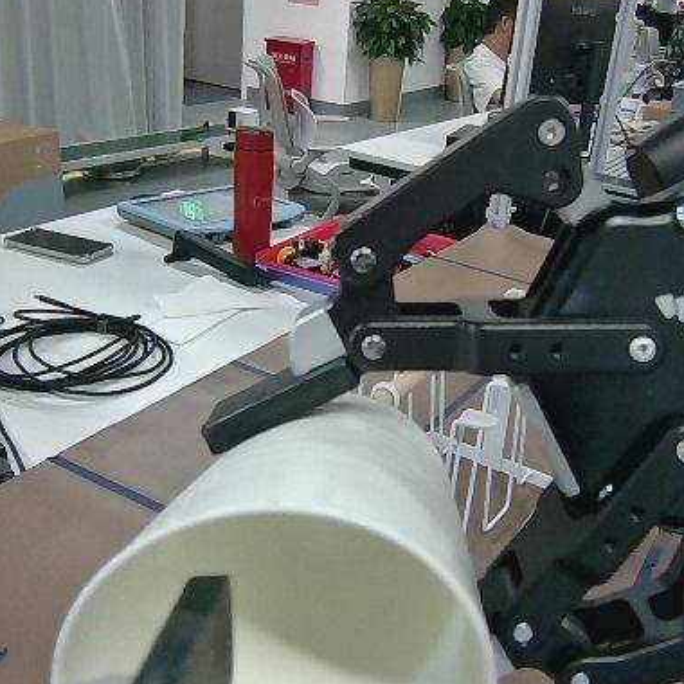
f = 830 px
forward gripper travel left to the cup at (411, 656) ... 39 mm
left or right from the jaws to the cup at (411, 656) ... left
